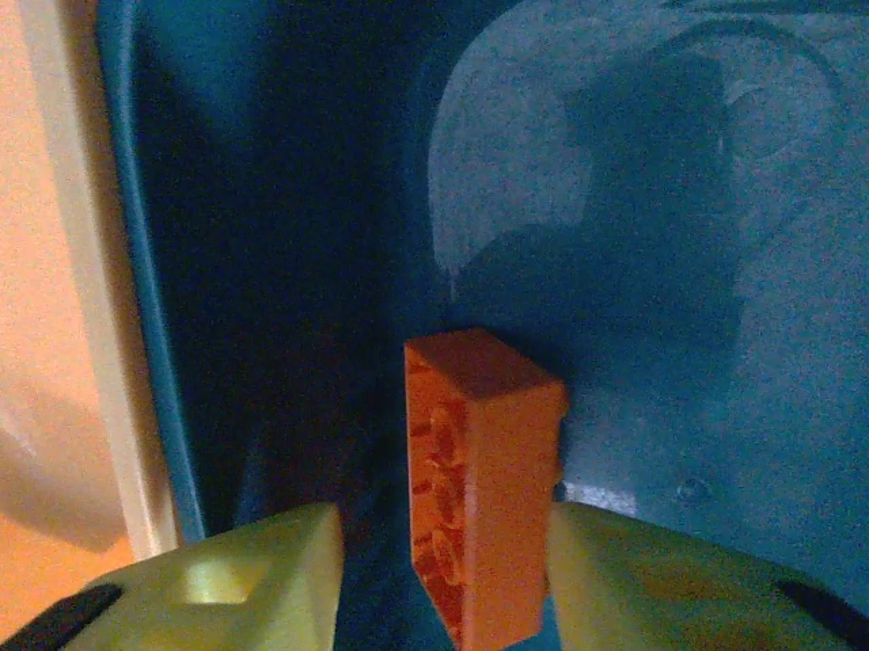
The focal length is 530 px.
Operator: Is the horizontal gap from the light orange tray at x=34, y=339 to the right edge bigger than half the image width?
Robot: yes
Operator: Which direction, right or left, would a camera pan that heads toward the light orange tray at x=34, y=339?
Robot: left
